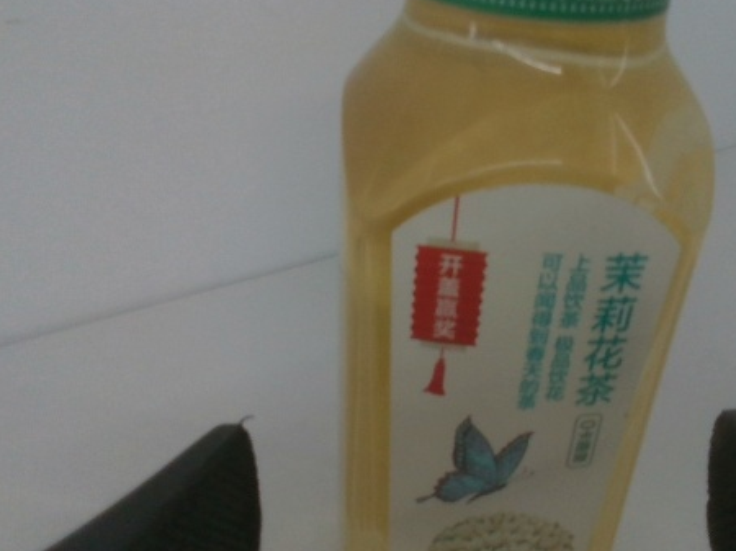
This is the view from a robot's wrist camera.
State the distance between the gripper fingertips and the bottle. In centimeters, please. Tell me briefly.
About 2.2 cm from the bottle.
